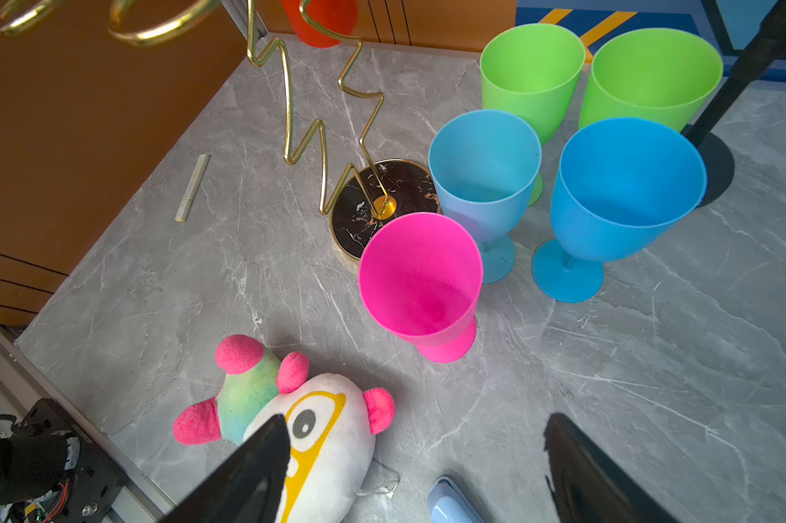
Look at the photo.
The black stand at <757, 58> sits 24 centimetres from the camera.
The lateral move that lines the hand up with the black stand at <757, 58> is 28 centimetres right.
